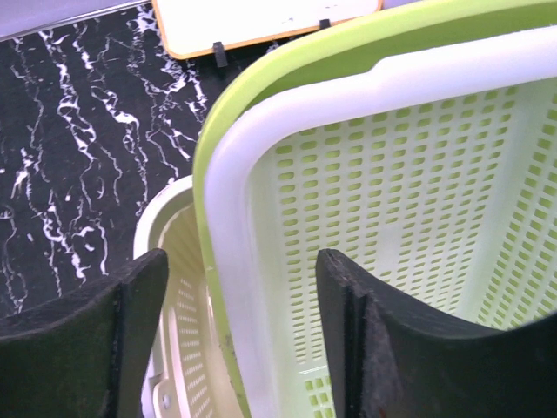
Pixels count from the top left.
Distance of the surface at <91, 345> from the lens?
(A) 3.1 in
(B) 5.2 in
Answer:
(A) 3.1 in
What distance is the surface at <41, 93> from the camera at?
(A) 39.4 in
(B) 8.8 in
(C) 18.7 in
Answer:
(C) 18.7 in
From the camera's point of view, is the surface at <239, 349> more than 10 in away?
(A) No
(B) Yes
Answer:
(A) No
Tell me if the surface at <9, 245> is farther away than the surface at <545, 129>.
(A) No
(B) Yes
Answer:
(B) Yes
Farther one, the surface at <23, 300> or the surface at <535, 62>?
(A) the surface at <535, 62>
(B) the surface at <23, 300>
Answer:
(B) the surface at <23, 300>
